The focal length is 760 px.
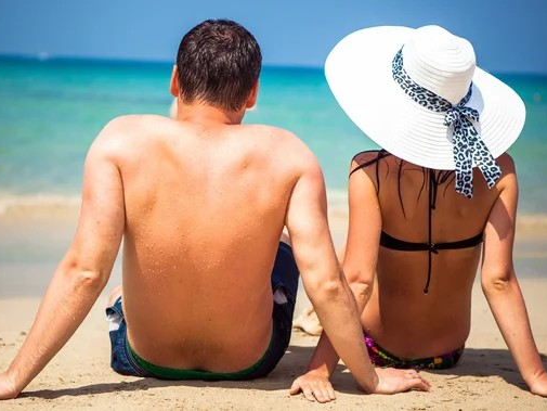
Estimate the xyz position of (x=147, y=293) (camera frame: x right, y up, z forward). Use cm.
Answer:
(-40, -28, 244)

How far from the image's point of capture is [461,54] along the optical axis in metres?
2.61

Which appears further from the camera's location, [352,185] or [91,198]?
[352,185]

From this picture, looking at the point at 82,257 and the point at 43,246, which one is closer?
the point at 82,257

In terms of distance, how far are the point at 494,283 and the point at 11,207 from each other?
585 centimetres

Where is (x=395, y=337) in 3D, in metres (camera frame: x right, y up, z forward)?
(0.48, -0.52, 3.01)

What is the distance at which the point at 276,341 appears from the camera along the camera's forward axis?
276 cm

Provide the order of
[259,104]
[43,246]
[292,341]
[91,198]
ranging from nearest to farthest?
1. [91,198]
2. [292,341]
3. [43,246]
4. [259,104]

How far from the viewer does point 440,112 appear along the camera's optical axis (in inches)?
106

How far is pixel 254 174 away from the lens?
2.30 m

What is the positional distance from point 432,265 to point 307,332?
1.21 metres

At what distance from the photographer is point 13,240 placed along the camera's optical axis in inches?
233

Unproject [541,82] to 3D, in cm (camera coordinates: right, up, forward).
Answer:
(1372, 628, 3923)

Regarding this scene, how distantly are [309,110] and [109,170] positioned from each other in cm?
1834

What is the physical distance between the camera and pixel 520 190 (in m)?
9.80

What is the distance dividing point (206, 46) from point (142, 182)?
1.55 ft

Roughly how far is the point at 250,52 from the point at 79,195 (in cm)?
653

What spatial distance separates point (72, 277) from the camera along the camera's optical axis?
2264 mm

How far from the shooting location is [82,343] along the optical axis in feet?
11.5

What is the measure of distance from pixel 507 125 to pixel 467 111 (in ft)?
0.66

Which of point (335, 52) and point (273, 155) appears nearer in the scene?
point (273, 155)

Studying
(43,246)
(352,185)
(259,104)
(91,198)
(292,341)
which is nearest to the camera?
(91,198)

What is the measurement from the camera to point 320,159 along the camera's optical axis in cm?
1190
